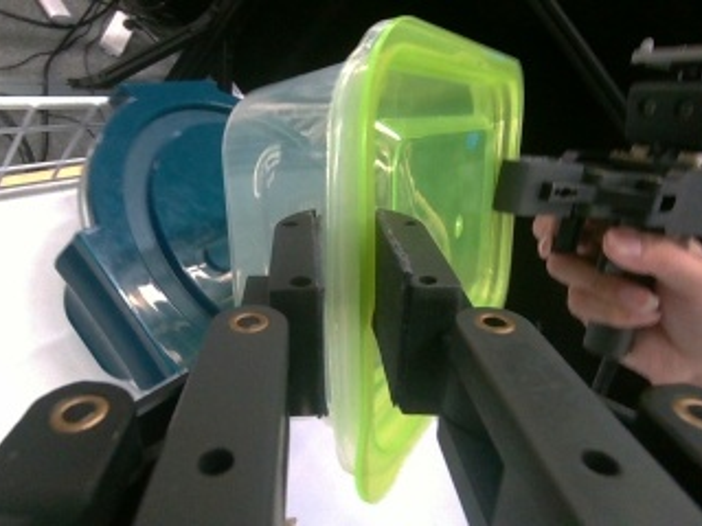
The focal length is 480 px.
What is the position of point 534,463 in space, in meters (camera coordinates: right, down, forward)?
(0.020, 0.022, 0.054)

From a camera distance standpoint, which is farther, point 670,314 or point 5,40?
point 5,40

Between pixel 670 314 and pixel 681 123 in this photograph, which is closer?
pixel 681 123

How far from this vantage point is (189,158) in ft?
0.620

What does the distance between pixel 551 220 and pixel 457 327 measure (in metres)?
0.243

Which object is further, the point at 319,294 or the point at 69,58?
the point at 69,58

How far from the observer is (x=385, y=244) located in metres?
0.100

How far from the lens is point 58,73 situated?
1326 millimetres

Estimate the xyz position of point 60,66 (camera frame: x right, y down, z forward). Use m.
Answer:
(-0.860, -0.582, 1.339)

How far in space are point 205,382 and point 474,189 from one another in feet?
0.606

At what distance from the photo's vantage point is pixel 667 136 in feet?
0.880

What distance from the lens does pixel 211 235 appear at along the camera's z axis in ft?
0.589

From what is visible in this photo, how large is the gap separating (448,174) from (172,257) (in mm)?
119

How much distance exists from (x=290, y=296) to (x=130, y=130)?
0.422ft

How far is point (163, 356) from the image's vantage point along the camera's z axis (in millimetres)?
142

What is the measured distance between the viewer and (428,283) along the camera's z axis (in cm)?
8.6

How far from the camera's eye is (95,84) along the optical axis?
1.324m
